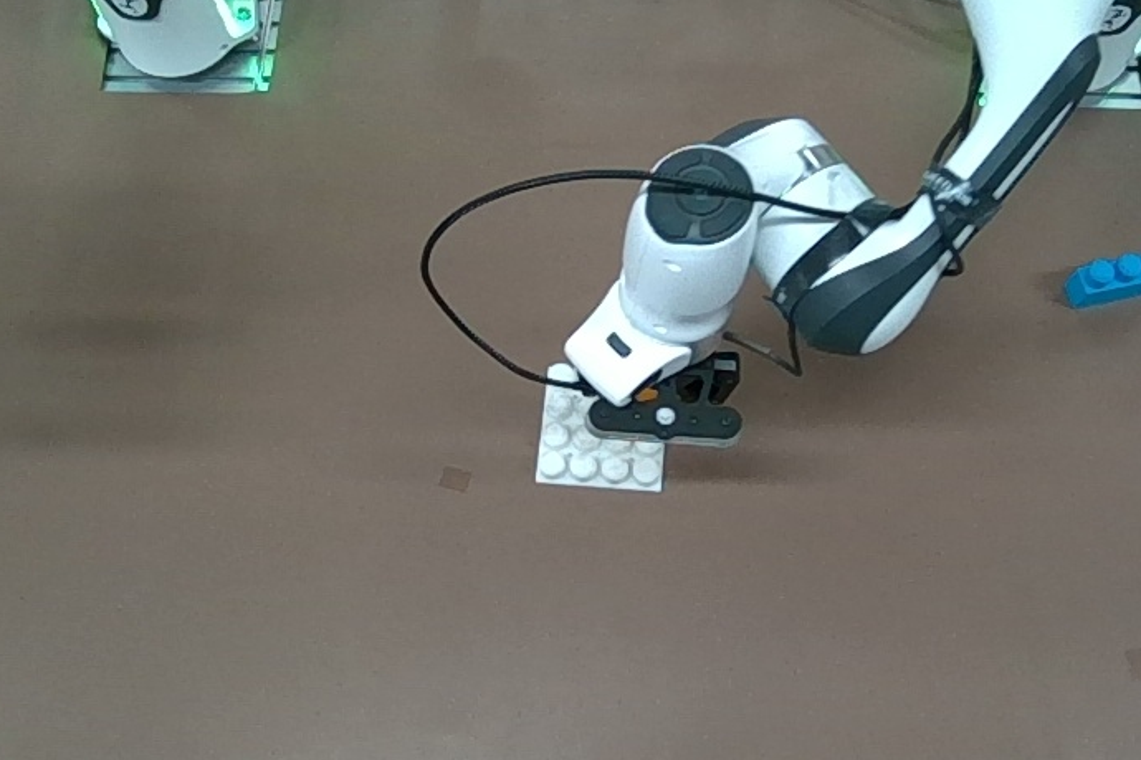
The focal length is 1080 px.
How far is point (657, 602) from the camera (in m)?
1.070
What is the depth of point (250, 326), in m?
1.169
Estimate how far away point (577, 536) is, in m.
1.093
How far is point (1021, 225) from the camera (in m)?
1.205
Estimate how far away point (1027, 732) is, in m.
1.027
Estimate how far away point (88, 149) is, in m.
1.241
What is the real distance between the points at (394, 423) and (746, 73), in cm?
58.0
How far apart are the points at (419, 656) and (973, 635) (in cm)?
54.2
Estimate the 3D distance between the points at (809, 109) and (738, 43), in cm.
11.6
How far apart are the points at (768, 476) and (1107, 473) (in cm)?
35.0
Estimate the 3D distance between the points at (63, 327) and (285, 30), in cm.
44.1
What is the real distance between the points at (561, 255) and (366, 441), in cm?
29.7
